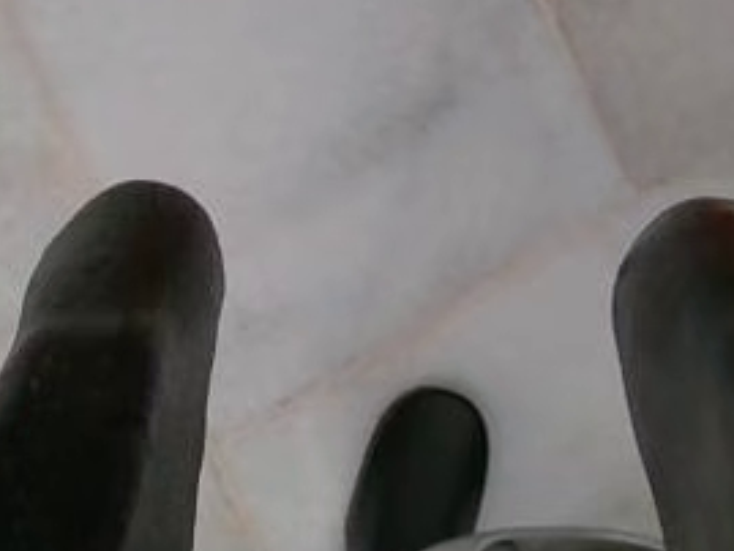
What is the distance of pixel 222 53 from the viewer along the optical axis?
0.65 meters

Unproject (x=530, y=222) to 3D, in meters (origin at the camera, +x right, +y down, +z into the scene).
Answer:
(0.095, -0.031, 0.652)

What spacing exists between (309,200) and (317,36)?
0.10m

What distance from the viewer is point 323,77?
650mm

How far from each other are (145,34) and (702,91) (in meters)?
0.33

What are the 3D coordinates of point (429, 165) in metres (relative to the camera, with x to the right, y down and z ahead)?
(0.036, -0.065, 0.650)

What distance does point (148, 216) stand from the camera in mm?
97

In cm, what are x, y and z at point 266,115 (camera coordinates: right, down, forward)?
(-6.0, -9.4, 64.8)

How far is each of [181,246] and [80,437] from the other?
0.03m

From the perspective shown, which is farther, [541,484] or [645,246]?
[541,484]

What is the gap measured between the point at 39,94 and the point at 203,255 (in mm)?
582

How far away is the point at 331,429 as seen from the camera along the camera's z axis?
0.65 metres

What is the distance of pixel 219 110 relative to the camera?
648mm

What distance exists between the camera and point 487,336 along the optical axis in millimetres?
650

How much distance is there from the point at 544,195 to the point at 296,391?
18.5 cm

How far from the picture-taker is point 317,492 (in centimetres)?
64.5

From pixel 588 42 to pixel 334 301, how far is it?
0.21 metres

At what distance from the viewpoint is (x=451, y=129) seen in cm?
65.1

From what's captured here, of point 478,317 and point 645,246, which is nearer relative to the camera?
point 645,246

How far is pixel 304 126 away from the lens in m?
0.65
